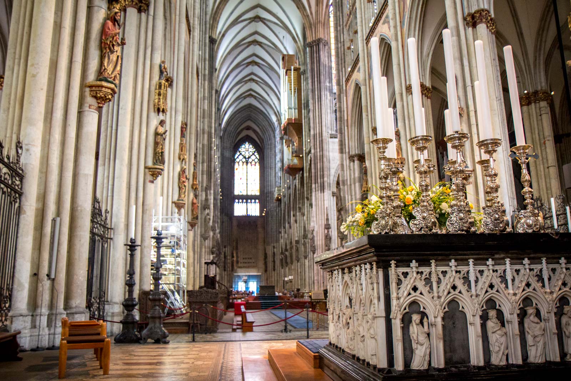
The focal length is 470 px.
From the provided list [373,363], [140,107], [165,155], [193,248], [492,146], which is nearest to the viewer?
[373,363]

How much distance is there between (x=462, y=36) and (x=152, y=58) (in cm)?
675

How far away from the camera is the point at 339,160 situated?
2178 cm

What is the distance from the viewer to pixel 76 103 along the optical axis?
6.86 m

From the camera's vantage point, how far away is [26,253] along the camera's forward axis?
231 inches

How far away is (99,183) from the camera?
31.7 ft

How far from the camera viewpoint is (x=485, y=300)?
9.15ft

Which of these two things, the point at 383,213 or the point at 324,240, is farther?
the point at 324,240

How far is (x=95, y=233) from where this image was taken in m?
8.12

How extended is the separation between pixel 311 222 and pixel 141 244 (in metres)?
17.3

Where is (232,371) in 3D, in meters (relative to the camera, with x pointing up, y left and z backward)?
(-1.84, 0.53, -4.74)

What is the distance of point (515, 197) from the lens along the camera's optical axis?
326 inches

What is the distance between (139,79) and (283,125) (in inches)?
852

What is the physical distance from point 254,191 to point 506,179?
43202 millimetres

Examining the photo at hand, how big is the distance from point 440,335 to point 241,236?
46796 millimetres

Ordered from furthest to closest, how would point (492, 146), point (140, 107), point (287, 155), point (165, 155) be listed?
1. point (287, 155)
2. point (165, 155)
3. point (140, 107)
4. point (492, 146)

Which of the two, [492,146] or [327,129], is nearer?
[492,146]

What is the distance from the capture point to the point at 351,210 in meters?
19.7

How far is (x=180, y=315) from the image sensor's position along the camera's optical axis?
32.9ft

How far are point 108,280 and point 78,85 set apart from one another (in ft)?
13.1

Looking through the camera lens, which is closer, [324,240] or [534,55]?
[534,55]

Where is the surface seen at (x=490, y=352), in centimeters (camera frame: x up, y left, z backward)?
(-95, -119, -272)

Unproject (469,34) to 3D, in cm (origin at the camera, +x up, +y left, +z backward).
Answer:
(303, -356, -905)
